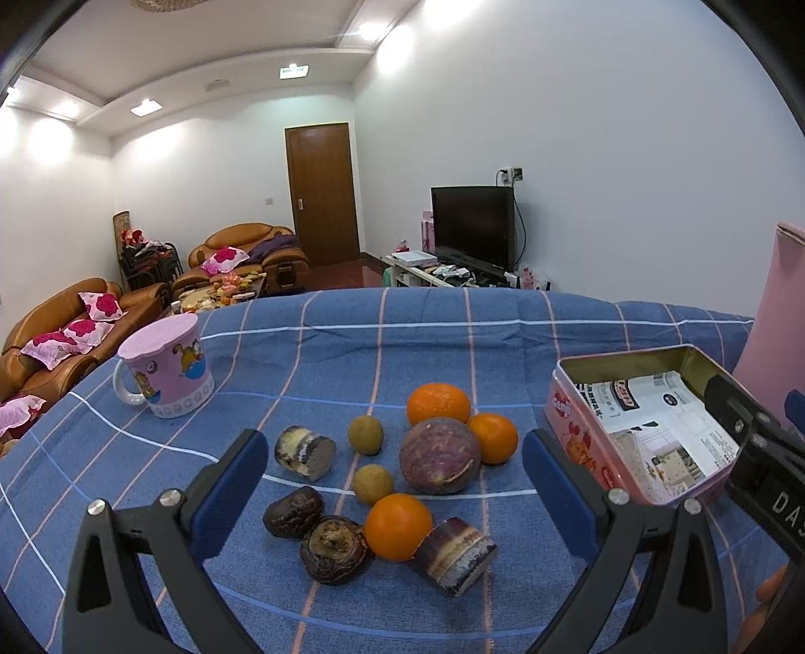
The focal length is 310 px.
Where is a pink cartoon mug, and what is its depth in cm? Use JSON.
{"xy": [166, 359], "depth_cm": 23.5}
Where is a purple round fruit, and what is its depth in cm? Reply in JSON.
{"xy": [440, 453], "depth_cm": 16.4}
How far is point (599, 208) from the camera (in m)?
0.99
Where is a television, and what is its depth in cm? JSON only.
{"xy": [473, 219], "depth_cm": 161.4}
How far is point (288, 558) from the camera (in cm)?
13.9
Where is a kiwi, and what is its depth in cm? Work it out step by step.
Pixel: (365, 434)
Opposite edges: (365, 415), (365, 455)
Span in the image = 455 - 415 = 40 px
Actual span ≈ 2.9 cm
Distance from the camera = focal length · actual span / span in the image = 310 · 2.9 / 40 = 22.5 cm
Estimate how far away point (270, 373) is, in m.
0.31
